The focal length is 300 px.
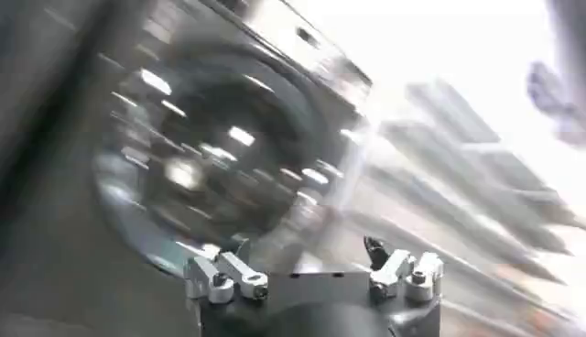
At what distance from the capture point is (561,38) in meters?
2.771
